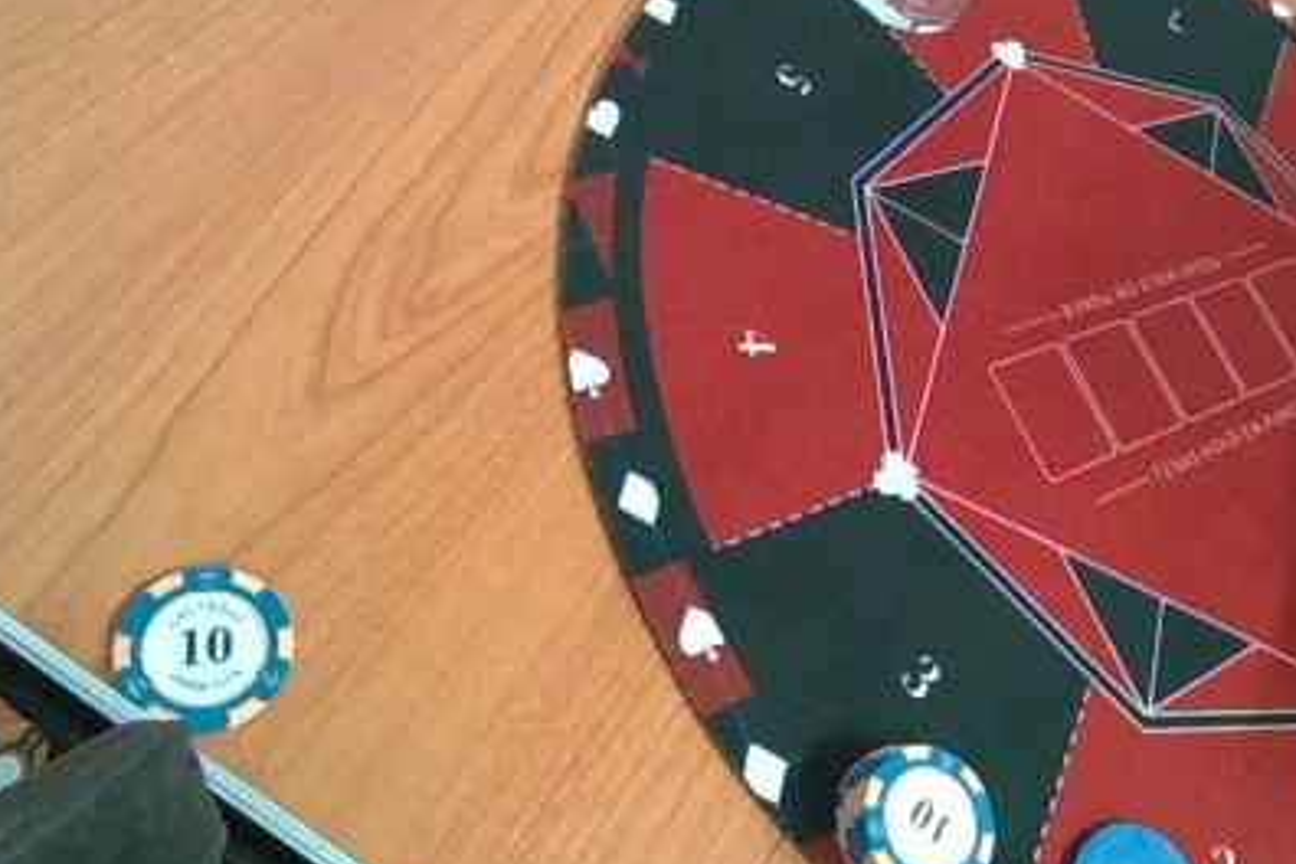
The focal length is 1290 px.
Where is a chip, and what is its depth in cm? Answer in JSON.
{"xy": [201, 643], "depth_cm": 30.6}
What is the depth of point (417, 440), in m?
0.354
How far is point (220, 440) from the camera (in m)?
0.332
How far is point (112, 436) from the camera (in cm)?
32.0
